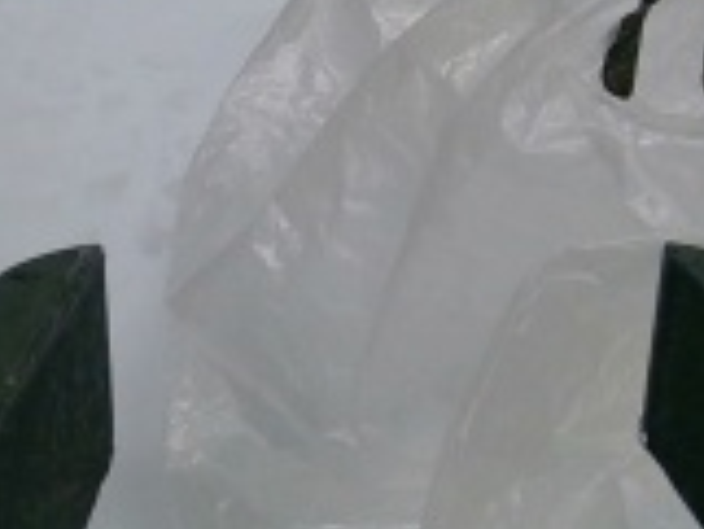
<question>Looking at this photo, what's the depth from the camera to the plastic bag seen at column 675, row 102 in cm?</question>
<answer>19.3 centimeters</answer>
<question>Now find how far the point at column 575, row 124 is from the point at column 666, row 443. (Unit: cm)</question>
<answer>10.2 centimeters</answer>
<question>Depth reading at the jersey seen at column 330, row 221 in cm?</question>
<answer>I can't spot any jersey.</answer>
